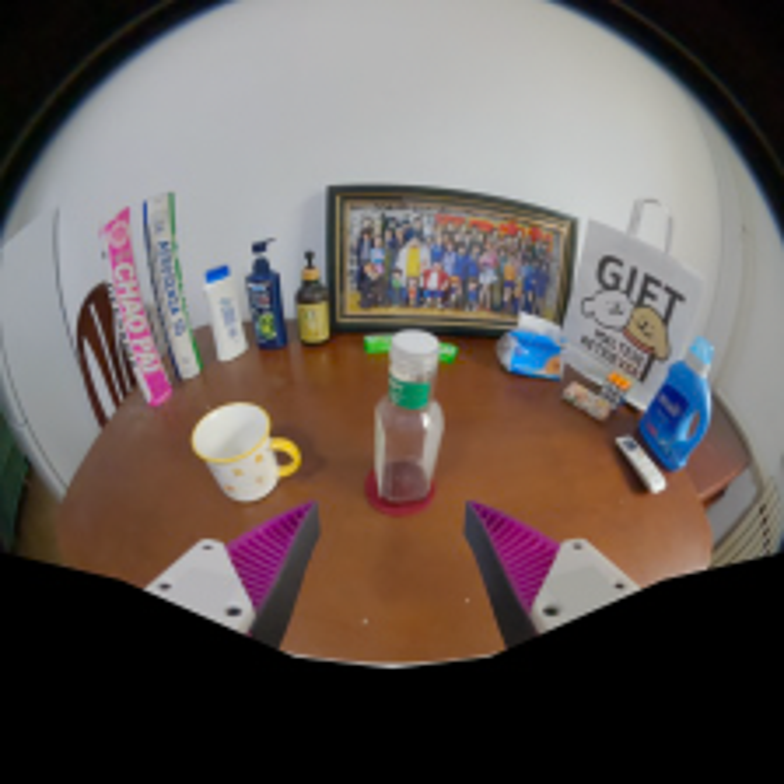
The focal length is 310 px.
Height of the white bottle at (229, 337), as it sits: 19.2cm
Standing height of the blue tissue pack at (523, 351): 8.2cm
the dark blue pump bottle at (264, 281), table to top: 17.7cm
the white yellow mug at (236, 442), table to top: 9.1cm
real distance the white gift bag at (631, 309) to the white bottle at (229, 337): 84.6cm
